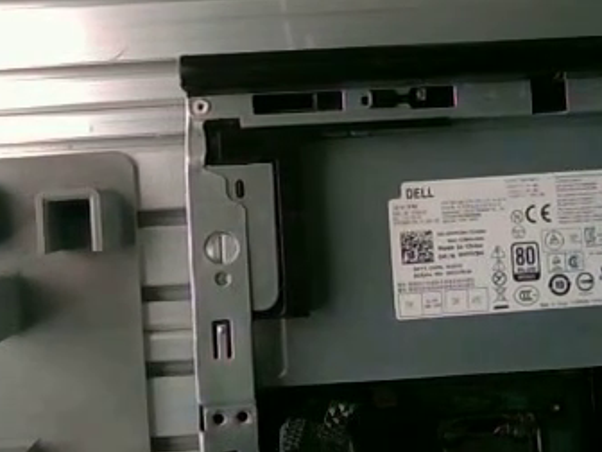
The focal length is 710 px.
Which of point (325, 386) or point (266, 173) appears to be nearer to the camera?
point (266, 173)

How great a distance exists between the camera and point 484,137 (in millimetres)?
223

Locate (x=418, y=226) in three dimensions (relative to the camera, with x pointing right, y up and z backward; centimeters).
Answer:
(3.6, 0.0, -22.4)

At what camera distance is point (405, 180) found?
8.76 inches

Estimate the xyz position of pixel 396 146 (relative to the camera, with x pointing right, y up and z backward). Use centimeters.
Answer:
(3.0, 2.5, -22.2)

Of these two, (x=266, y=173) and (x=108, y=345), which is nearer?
(x=266, y=173)

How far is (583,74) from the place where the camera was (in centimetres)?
21.5

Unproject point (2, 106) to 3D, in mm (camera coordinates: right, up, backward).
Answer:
(-159, 63, -368)

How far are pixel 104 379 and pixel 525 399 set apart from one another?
21.7 centimetres

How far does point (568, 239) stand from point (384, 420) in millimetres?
174

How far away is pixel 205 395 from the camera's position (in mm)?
208

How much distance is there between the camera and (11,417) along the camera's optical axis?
1.211 ft

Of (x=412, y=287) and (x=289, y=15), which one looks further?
(x=289, y=15)

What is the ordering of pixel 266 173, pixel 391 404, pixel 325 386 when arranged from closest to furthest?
pixel 266 173 < pixel 325 386 < pixel 391 404

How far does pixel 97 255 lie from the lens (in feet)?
1.210

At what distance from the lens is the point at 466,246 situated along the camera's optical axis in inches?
8.85

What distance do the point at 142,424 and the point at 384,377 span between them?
0.193 meters

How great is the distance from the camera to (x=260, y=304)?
0.210m

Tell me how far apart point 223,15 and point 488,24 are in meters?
0.143

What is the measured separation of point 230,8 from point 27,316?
194mm

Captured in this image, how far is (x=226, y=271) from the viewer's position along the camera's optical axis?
20.7 cm

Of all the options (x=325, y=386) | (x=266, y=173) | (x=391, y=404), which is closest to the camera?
(x=266, y=173)

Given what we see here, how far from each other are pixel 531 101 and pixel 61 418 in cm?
28.4
